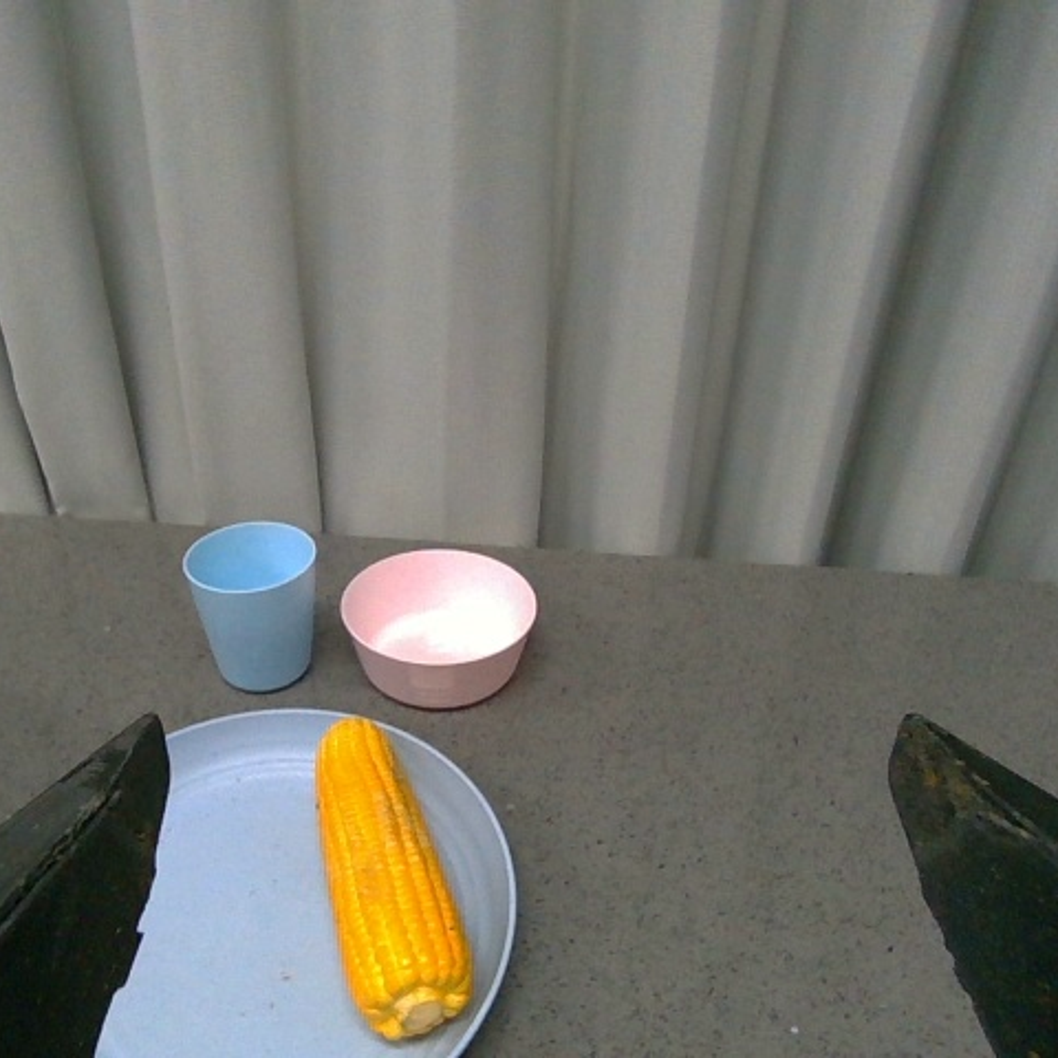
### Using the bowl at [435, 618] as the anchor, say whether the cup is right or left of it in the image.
Left.

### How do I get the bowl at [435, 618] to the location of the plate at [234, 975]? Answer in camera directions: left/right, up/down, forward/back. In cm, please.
Left: 8.5 centimeters, down: 13.4 centimeters, back: 21.6 centimeters.

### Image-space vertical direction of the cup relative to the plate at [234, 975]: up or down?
Up.

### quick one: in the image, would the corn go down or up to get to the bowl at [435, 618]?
Up.

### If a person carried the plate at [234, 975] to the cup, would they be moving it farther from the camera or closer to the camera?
Farther.

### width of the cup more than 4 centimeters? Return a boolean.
True

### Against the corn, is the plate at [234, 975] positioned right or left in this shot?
Left.

